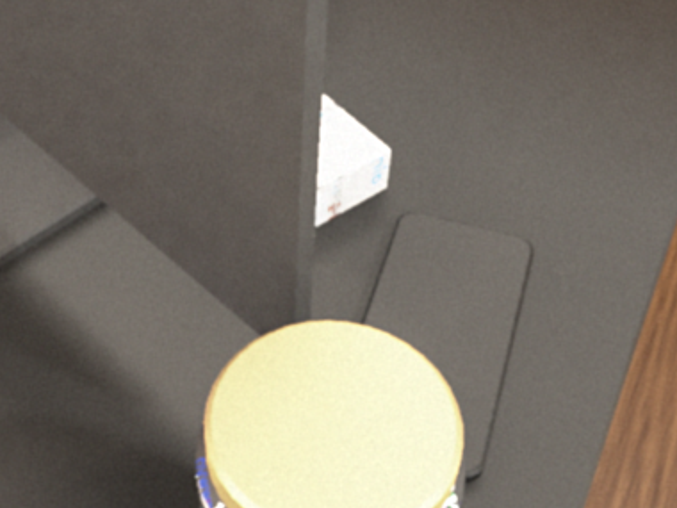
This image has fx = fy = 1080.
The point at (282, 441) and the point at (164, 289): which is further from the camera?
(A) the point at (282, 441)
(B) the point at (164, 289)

B

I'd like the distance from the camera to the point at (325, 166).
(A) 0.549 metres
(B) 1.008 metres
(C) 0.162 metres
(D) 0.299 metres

A

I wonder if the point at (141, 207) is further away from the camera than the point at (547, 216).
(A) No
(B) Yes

A

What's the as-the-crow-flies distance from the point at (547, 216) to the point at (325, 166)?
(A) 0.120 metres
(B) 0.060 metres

A

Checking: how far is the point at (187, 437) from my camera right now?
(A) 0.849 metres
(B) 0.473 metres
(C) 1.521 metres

B

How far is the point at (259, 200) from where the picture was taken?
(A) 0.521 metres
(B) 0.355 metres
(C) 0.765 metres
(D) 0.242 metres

B

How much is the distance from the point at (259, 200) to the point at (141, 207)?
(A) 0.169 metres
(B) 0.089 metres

B

